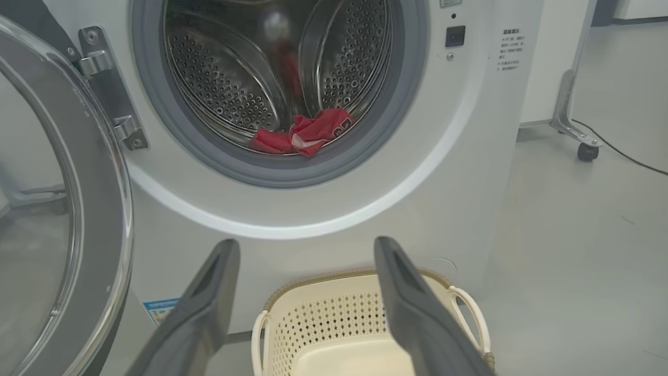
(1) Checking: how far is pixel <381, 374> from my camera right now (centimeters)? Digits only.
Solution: 52.2
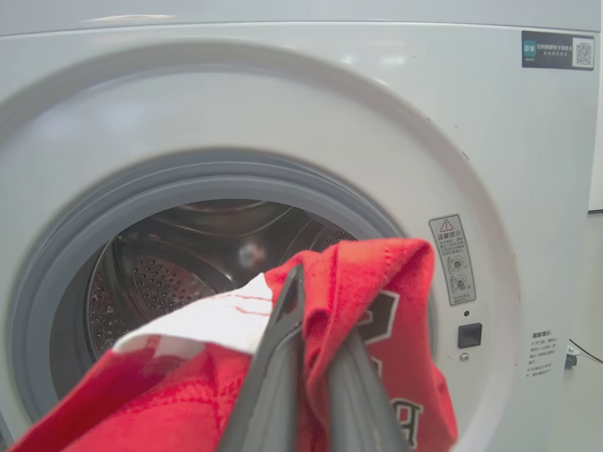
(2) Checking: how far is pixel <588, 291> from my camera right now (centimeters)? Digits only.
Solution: 128.1
